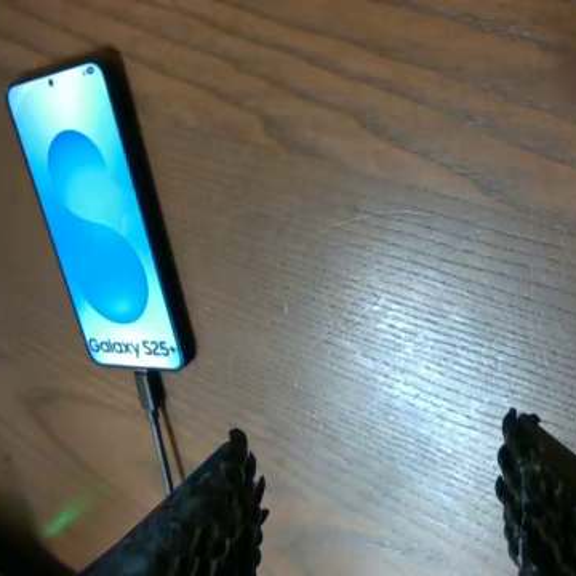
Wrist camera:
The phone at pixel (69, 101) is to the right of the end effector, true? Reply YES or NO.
NO
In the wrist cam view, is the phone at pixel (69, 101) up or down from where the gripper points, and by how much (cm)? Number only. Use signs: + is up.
+4.9
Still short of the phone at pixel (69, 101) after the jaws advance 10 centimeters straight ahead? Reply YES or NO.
YES
